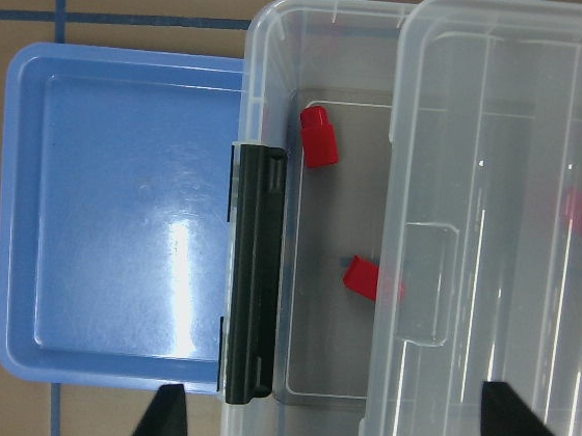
Query: Does point (308, 140) or point (265, 26) sit farther from the camera?
Result: point (308, 140)
Query: Point (506, 425): more than 0.061 metres from the lens or not? Answer yes or no.
Result: Yes
Query: Of point (60, 205) and point (256, 278), which is a longer way from the camera?
Result: point (60, 205)
